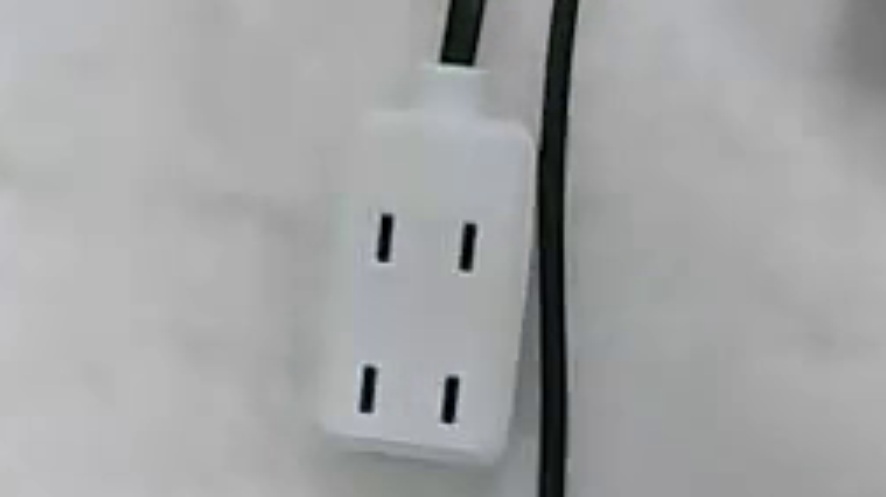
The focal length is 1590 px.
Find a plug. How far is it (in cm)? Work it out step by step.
Pixel: (432, 225)
Edge pixels: (409, 456), (456, 67)
Size in pixels = √((456 - 409)² + (456 - 67)²) = 392 px
Physical size ≈ 5.4 cm
Distance from the camera = focal length × physical size / size in pixels = 1590 × 5.4 / 392 = 21.9 cm
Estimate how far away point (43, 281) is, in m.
0.23
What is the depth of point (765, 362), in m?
0.22
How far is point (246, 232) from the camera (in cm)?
22.7
